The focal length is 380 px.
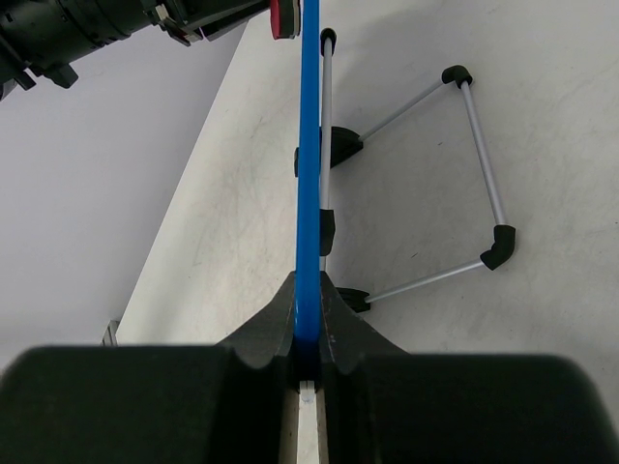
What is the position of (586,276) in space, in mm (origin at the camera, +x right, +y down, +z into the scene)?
(131, 19, 178)

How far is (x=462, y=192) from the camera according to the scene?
0.24 m

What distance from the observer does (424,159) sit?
0.28 metres

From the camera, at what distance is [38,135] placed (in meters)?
0.66

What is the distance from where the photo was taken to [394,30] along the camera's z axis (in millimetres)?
360

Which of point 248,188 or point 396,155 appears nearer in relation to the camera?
point 396,155

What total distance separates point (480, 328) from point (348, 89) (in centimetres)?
27.6

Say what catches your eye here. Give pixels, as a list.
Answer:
- wire stand (485, 154)

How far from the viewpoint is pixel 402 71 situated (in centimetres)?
33.1

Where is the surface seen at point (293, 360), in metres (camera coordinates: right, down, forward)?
(-0.004, 0.026, 0.079)

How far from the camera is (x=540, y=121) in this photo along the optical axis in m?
0.22

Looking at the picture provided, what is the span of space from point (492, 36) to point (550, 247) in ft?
0.54

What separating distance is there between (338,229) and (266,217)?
0.13 m

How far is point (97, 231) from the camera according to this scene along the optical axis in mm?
747

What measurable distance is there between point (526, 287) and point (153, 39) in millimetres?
773

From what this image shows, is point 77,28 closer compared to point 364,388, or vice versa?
point 364,388

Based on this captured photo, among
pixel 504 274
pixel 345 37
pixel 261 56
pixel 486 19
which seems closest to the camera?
pixel 504 274

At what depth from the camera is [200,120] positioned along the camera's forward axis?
796 millimetres
